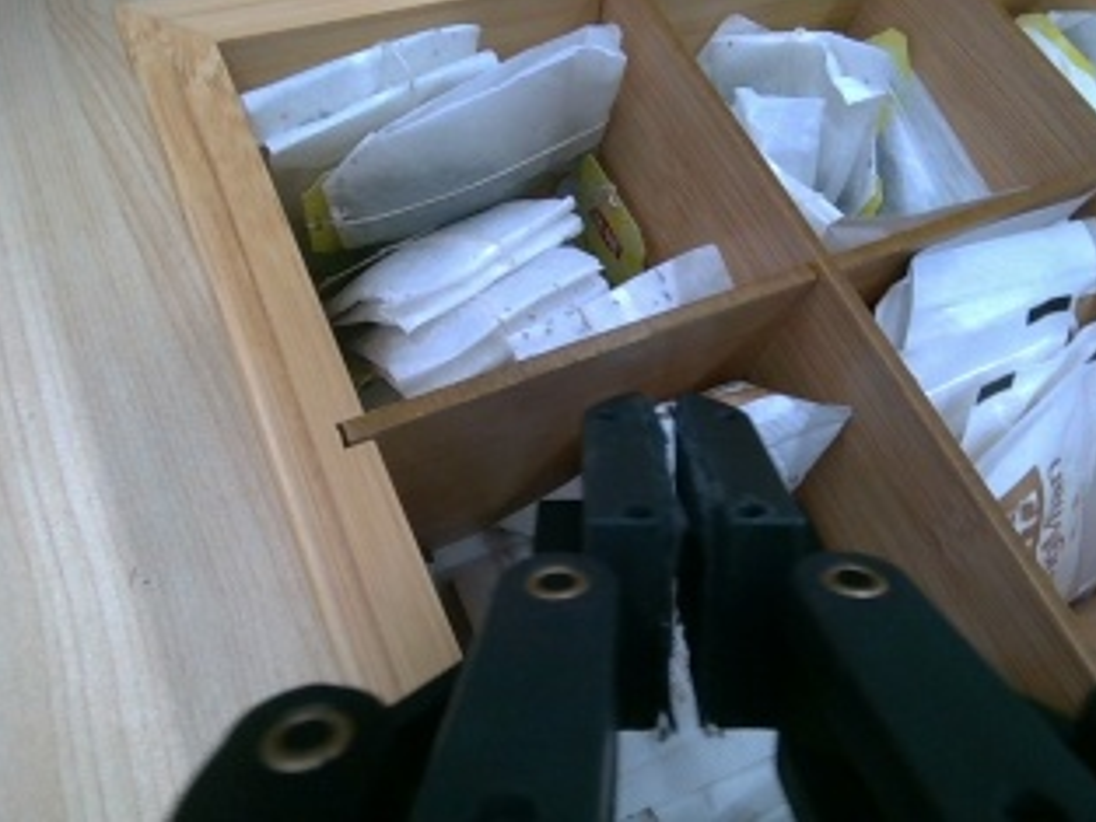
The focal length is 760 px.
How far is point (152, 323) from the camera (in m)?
0.172
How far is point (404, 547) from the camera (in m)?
0.087
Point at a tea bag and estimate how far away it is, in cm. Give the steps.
Location: (456, 155)
Endpoints: (335, 220), (620, 71)
Span in pixels = sqrt((620 - 335)^2 + (220 - 71)^2) = 322 px
Actual span: about 5.6 cm
Distance from the camera = focal length * actual span / span in pixels = 760 * 5.6 / 322 = 13.2 cm
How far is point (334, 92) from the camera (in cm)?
11.7
